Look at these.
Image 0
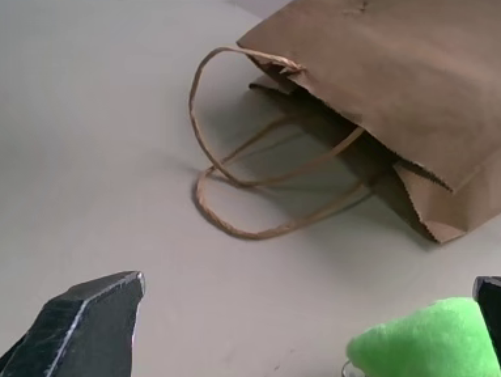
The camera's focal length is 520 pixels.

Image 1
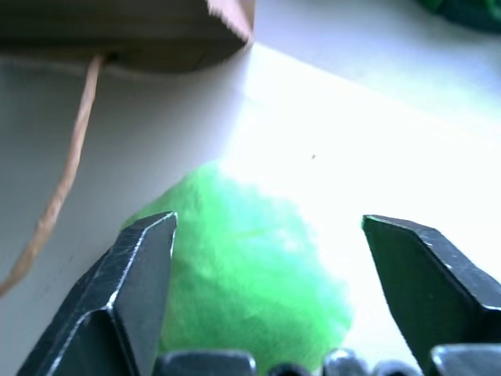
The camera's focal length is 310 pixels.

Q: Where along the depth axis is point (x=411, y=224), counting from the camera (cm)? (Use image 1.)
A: 8.0 cm
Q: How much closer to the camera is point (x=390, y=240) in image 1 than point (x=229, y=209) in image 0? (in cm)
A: 22.5 cm
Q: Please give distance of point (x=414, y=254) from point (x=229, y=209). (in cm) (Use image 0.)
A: 11.1 cm
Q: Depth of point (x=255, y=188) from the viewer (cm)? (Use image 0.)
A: 32.4 cm
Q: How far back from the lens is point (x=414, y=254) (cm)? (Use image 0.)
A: 27.4 cm
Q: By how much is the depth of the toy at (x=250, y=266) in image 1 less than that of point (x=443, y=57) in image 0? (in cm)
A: 18.9 cm
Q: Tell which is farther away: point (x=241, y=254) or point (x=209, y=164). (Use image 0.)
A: Point (x=209, y=164)
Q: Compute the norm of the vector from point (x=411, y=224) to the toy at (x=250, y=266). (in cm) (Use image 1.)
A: 5.3 cm
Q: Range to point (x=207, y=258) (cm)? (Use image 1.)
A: 10.8 cm
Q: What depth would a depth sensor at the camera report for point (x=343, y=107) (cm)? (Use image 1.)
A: 19.0 cm
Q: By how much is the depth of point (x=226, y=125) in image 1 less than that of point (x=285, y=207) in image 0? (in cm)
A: 13.1 cm
